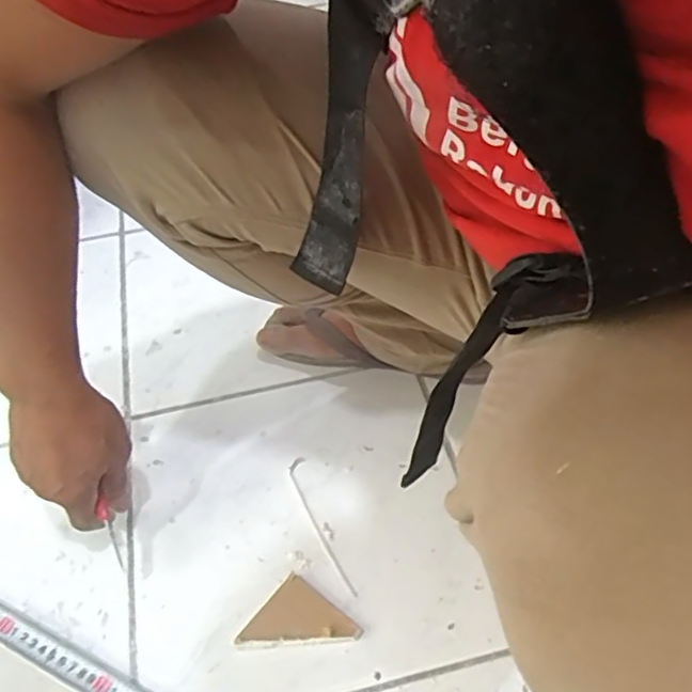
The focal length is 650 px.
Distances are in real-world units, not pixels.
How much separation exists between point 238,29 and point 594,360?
0.881ft

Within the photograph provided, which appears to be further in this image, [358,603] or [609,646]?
[358,603]

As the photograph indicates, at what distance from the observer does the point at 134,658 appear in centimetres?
50.7

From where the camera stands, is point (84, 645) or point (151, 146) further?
point (84, 645)

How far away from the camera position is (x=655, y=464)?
181mm

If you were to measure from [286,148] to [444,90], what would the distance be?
13.4 centimetres

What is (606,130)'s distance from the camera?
20.0 cm

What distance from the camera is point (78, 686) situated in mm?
488

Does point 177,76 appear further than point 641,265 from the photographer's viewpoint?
Yes

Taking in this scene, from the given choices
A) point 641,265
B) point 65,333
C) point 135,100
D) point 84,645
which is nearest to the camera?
point 641,265

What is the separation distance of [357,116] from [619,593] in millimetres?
239

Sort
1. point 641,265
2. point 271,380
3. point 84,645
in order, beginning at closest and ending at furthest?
point 641,265, point 84,645, point 271,380

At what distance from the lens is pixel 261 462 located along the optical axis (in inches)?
24.09

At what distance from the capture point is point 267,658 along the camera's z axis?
50.3 centimetres

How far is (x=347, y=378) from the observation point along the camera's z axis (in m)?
0.67

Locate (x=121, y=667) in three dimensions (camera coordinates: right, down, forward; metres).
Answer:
(-0.173, 0.247, 0.502)

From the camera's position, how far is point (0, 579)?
547 millimetres

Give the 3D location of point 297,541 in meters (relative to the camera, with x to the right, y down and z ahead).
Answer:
(-0.042, 0.169, 0.563)

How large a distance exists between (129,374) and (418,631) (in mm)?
382

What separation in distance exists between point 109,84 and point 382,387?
399 mm

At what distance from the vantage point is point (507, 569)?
199 millimetres

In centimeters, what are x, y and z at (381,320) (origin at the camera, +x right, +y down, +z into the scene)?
(3.1, -2.2, 57.2)
